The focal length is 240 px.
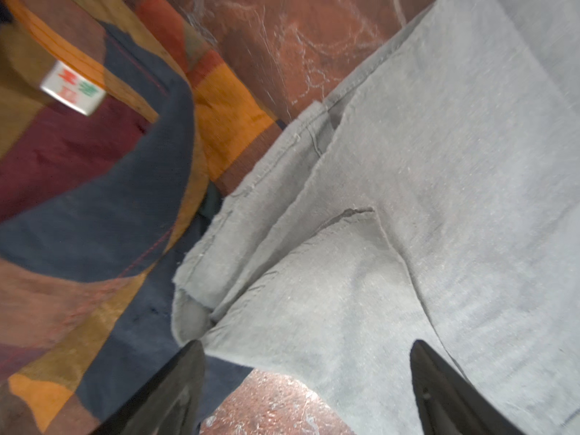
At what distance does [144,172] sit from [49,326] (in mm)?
86

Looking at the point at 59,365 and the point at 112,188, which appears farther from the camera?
the point at 59,365

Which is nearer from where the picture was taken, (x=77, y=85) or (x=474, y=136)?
(x=77, y=85)

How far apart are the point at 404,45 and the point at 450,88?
0.04 m

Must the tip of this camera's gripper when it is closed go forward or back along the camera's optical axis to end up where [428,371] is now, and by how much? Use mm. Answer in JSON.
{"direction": "back", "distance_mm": 18}

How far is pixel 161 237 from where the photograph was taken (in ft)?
0.36

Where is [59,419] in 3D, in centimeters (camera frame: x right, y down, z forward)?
(-12.3, 10.1, 14.1)

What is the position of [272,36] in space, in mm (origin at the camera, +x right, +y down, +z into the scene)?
(-10, -100, 145)

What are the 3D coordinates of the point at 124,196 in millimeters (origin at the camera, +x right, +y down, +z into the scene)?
(-59, -7, 92)

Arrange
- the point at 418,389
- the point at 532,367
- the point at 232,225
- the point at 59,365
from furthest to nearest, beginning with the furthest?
the point at 532,367 → the point at 59,365 → the point at 232,225 → the point at 418,389

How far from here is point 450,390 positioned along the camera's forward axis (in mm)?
65

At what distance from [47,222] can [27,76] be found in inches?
2.67

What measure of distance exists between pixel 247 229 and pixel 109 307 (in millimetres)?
79

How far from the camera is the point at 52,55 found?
4.37 inches

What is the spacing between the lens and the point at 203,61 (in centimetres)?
11.9

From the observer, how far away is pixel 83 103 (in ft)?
0.38

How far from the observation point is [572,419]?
0.542 ft

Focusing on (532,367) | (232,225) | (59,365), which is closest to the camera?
(232,225)

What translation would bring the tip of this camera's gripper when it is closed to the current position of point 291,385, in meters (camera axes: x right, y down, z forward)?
(-0.005, 0.062, 0.081)

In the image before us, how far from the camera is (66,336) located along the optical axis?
0.423 feet

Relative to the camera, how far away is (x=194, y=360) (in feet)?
0.30

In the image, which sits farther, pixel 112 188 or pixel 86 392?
pixel 86 392

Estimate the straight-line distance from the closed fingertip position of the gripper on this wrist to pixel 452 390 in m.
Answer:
0.05

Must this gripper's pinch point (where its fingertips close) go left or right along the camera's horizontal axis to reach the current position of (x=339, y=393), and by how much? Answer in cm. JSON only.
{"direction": "right", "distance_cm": 2.7}

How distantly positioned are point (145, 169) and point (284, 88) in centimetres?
9.5

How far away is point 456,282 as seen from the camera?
157 mm

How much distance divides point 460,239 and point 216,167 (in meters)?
0.16
